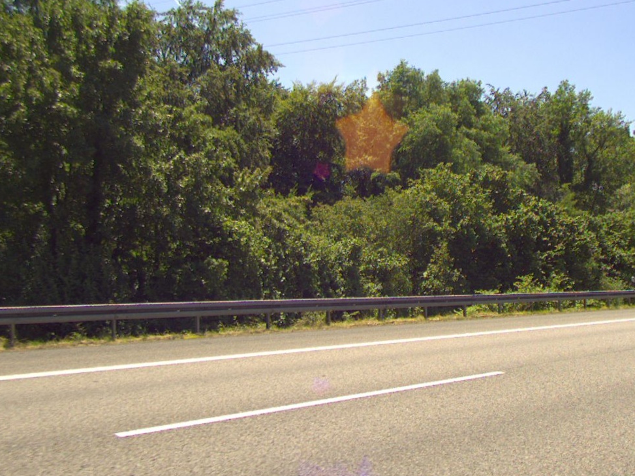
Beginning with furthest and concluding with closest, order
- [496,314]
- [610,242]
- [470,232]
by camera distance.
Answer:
[610,242]
[470,232]
[496,314]

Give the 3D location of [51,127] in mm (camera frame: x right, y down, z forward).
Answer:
(-6740, -2685, 16557)

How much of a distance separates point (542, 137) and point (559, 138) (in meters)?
2.00

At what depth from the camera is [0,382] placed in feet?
26.6

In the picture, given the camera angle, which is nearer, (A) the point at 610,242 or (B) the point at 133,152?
(B) the point at 133,152

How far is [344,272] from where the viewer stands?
2269 centimetres

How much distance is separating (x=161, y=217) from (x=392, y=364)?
9.13 meters

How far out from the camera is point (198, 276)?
1777cm

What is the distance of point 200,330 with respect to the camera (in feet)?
48.2

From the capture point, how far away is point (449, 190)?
30.2 m

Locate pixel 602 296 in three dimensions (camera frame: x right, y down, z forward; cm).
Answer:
(1378, 273, 3119)

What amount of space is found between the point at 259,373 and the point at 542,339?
24.0ft

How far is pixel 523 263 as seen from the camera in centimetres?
3212

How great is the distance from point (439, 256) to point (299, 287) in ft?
22.6

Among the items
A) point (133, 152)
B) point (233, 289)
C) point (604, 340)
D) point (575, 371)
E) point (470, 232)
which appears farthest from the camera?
point (470, 232)

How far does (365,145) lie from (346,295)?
38.2 meters

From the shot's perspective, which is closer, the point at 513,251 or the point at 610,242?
the point at 513,251

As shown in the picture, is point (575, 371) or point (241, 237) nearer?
point (575, 371)

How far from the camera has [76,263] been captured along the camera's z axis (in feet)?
51.2

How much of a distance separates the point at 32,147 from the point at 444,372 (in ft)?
48.4

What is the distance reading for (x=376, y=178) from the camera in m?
55.9

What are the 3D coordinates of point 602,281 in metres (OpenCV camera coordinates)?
(14.06, 2.07, 31.92)

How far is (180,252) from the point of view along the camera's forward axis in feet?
65.3
